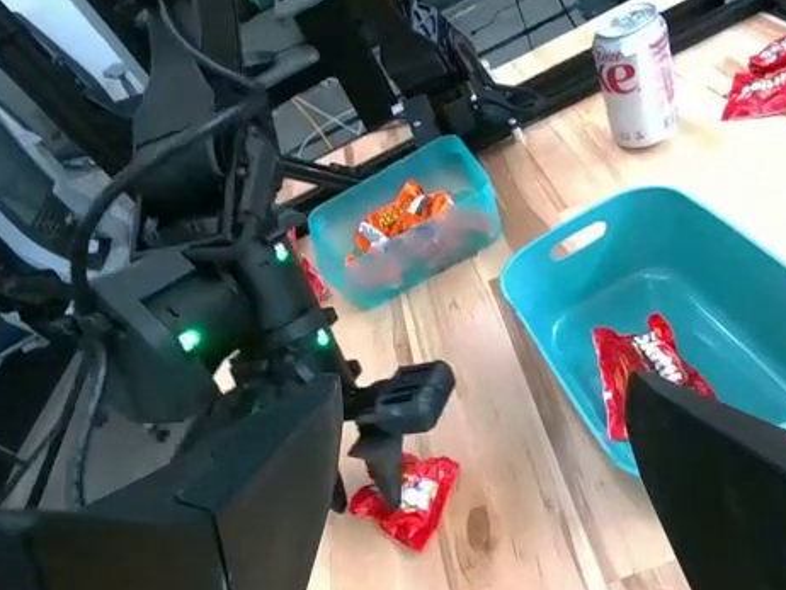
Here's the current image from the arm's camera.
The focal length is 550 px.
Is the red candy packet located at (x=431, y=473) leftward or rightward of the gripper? Left.
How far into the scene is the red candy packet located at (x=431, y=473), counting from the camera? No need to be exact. 0.40 m.
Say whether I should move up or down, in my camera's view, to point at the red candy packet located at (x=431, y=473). Down.
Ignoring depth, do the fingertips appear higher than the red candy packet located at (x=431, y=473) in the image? Yes.
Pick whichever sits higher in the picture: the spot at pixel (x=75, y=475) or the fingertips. The fingertips.
